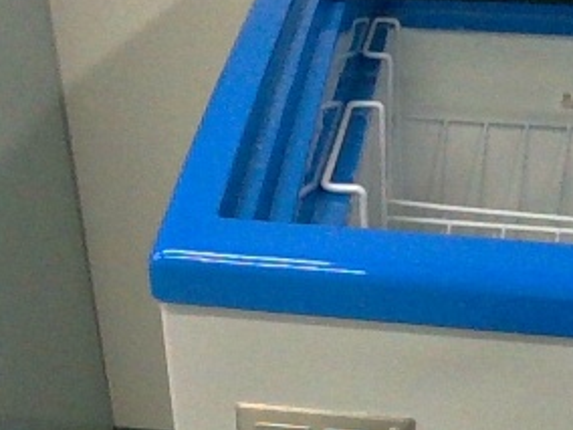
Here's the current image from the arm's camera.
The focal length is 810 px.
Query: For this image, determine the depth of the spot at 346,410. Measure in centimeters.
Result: around 31.0 cm
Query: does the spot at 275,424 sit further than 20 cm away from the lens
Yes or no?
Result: yes
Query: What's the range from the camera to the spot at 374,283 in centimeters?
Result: around 28.0 cm
